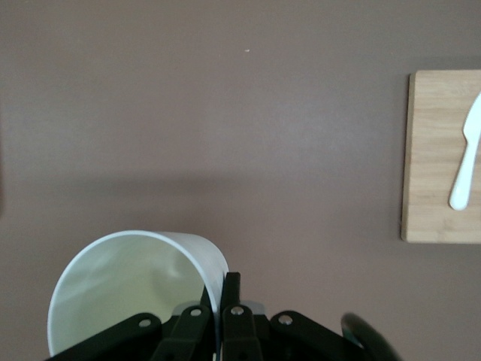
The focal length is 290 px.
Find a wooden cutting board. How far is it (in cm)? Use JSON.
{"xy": [443, 95], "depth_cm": 38.9}
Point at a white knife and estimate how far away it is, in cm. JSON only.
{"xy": [460, 188], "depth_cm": 39.8}
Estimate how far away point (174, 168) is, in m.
0.42
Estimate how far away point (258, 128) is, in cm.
41.3
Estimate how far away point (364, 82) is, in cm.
40.2
